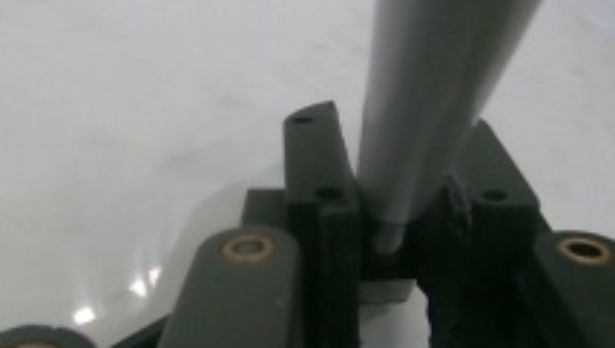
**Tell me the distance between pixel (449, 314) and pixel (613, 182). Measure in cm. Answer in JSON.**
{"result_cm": 9.9}

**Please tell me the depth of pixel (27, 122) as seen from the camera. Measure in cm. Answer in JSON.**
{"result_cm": 10.3}

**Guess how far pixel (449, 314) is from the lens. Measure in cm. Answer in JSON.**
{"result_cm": 8.6}

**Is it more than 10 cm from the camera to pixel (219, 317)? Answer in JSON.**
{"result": false}

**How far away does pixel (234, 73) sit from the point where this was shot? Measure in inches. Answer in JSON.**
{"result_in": 4.9}

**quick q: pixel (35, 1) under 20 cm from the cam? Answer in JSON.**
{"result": true}

